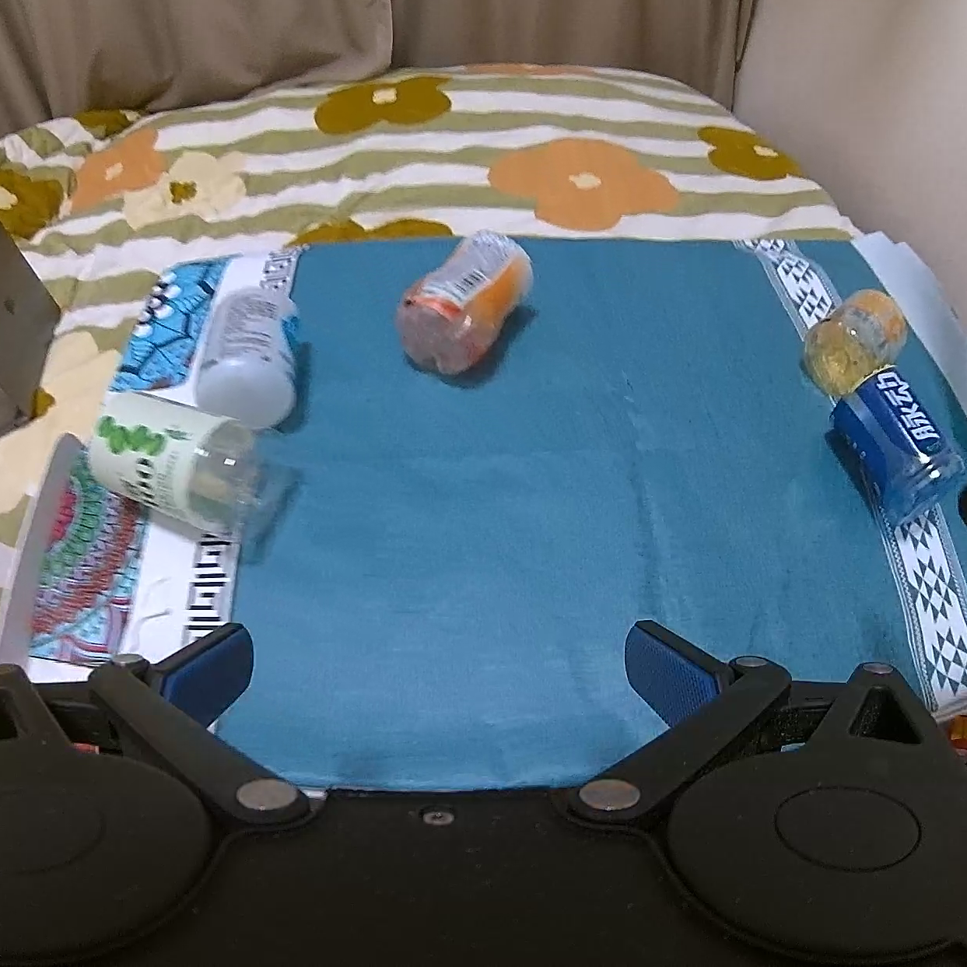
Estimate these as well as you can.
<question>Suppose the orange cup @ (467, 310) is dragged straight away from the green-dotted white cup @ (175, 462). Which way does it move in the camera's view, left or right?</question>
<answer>Right.</answer>
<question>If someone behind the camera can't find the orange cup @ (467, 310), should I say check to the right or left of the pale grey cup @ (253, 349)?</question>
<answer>Right.</answer>
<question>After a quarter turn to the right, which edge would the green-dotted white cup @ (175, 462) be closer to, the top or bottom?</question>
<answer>Top.</answer>
